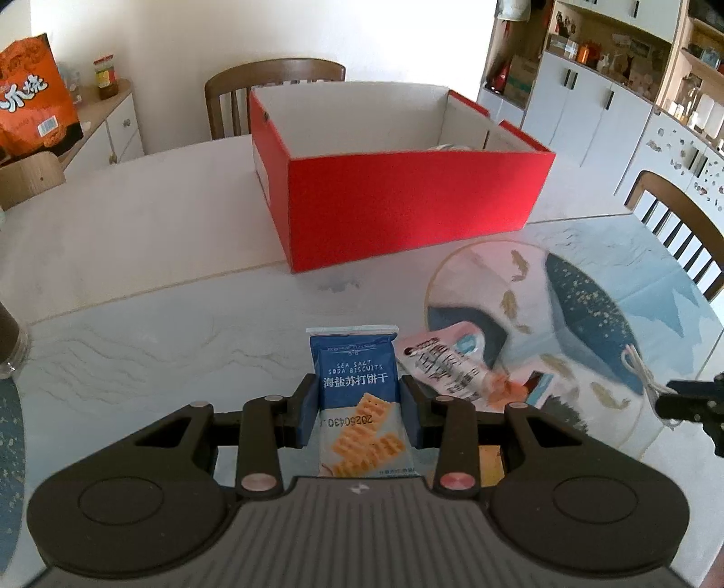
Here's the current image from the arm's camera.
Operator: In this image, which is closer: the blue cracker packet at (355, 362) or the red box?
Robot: the blue cracker packet
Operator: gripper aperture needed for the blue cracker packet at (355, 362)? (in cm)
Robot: about 3.7 centimeters
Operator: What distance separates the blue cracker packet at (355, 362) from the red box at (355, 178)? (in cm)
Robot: about 14.0 centimeters
